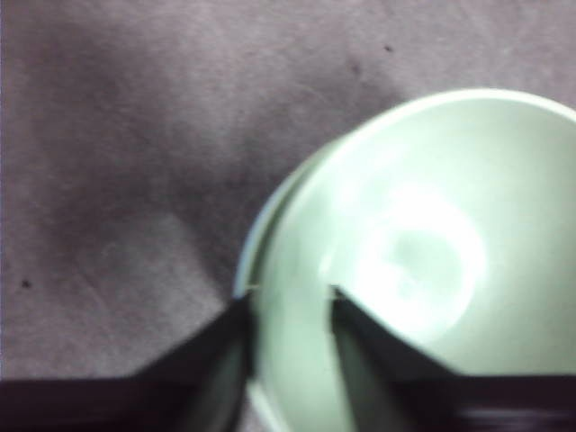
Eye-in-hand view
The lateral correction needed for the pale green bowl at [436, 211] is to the right.
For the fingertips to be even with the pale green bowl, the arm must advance 0.064 metres.
